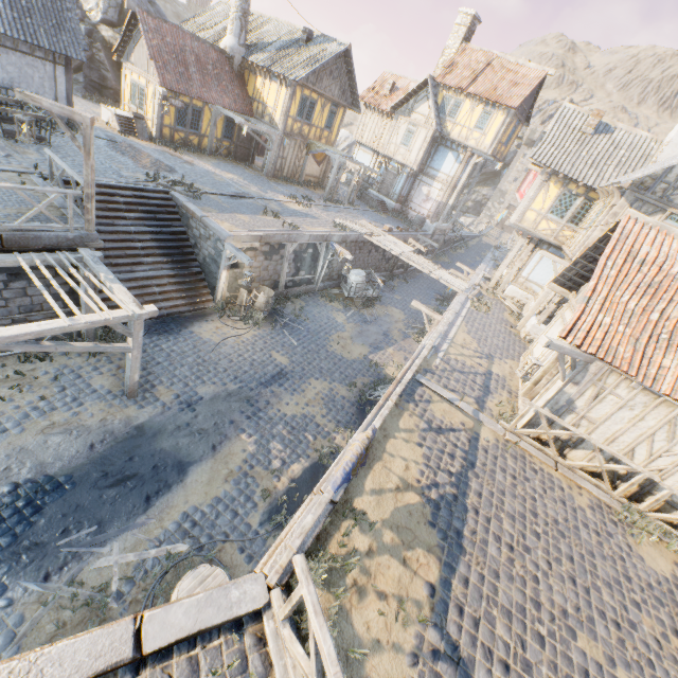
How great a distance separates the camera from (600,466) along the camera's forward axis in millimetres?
8602

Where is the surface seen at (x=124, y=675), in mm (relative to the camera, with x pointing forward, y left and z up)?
(3422, 2165, -3395)

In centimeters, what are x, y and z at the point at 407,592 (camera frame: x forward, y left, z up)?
(507, -102, -380)

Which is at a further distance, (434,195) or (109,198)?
(434,195)

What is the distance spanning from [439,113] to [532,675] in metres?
31.4

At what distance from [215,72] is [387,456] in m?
25.4

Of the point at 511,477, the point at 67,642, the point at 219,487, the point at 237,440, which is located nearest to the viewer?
the point at 67,642

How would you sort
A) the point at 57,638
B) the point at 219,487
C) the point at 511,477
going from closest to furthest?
1. the point at 57,638
2. the point at 511,477
3. the point at 219,487

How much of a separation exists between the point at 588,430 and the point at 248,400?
32.1 ft

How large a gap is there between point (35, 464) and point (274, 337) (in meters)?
8.66

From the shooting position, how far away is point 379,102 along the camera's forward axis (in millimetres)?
30078

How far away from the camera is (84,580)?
20.8 ft

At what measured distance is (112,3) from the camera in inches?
870

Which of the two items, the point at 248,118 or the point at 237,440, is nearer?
the point at 237,440

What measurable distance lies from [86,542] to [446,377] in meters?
9.71

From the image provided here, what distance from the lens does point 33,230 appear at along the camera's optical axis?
8734 millimetres

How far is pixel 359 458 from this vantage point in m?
5.23

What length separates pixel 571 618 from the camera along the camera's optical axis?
5730 mm

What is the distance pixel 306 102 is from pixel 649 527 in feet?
87.4

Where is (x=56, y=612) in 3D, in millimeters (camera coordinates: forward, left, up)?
(5875, 4893, -4746)

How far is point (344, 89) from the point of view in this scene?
2389 cm

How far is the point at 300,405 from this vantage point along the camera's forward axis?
1201cm

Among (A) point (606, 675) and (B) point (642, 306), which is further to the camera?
(B) point (642, 306)
